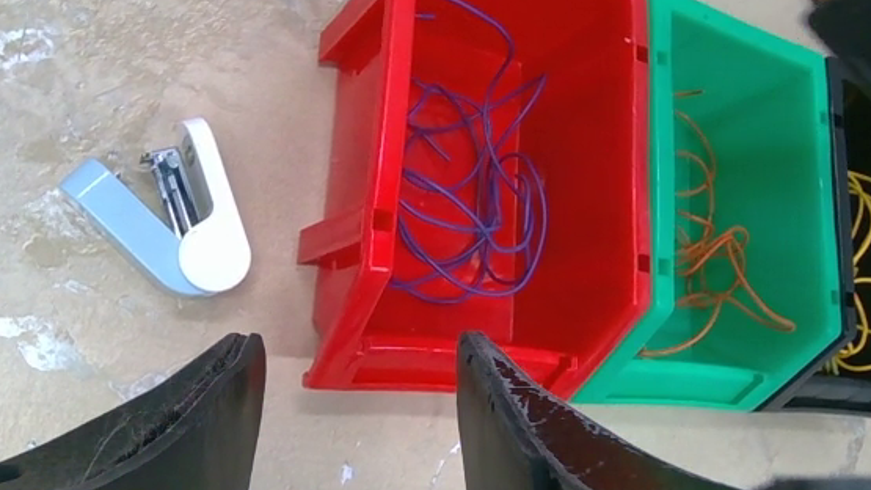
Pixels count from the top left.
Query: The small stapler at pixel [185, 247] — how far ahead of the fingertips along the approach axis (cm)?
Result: Around 7.6 centimeters to go.
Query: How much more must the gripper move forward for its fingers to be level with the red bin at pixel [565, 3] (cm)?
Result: 18.9 centimeters from the fingertips.
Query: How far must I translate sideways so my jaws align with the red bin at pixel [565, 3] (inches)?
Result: From here, 3.3 inches to the right.
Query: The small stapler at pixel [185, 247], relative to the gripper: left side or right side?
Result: Left!
